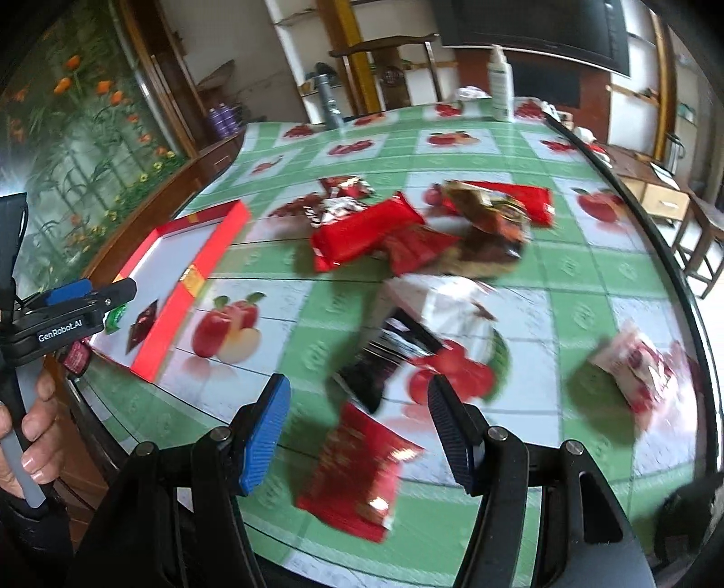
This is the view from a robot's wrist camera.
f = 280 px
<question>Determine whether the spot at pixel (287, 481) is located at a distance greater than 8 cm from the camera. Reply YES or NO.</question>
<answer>YES.</answer>
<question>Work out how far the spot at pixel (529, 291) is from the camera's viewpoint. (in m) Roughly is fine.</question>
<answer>~0.18 m.</answer>
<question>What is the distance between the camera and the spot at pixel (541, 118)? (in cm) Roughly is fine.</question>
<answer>~41 cm.</answer>
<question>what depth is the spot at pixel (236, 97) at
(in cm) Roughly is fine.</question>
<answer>~135 cm.</answer>
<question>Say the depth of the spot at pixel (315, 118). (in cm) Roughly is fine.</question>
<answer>~134 cm.</answer>
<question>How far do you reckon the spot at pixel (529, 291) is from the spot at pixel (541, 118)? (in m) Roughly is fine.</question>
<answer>~0.54 m.</answer>
